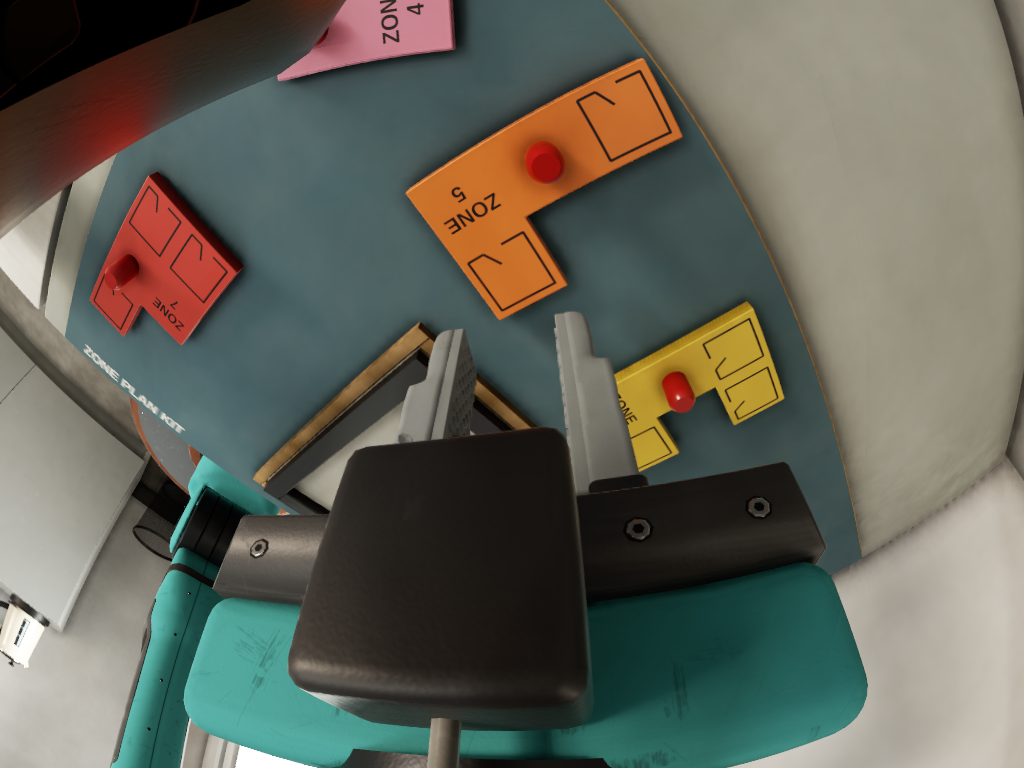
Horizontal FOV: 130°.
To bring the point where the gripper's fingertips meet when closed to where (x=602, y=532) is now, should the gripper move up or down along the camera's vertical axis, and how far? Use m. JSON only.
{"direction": "down", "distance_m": 0.038}

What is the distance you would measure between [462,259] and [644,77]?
0.344 feet

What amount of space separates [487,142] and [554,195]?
1.33 inches

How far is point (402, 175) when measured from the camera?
0.556ft

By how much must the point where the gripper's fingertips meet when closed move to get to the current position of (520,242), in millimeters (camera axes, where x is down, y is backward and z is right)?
(-44, -22, 3)

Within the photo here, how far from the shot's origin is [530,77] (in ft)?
0.474

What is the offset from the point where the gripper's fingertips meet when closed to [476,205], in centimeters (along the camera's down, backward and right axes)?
(-5.7, -1.2, -1.5)

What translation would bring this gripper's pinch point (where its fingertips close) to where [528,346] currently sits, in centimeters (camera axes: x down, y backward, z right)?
(-0.4, -6.3, 0.7)

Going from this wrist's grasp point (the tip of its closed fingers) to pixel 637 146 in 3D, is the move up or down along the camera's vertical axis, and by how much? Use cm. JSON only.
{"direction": "up", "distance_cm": 7.7}

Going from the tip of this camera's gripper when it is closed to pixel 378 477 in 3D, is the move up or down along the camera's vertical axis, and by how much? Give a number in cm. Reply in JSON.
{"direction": "down", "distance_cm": 2.6}

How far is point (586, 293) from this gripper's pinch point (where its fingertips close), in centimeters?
6.2

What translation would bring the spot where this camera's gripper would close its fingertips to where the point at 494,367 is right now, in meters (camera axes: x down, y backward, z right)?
(0.006, -0.071, -0.010)

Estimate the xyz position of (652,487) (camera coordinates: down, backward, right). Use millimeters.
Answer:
(18, -73, 24)

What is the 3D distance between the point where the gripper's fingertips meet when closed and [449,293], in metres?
0.061

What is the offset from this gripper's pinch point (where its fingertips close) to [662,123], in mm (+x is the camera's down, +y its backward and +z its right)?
(-86, 12, 57)

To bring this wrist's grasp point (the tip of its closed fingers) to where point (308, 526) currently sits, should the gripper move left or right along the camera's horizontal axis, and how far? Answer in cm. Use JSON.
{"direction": "left", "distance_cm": 4.0}

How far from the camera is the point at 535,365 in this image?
229 millimetres

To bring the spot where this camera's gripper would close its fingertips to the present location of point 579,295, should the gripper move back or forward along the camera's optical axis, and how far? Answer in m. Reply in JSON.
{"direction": "forward", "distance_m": 0.045}

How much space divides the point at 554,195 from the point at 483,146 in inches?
1.34

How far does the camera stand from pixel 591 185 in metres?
0.172
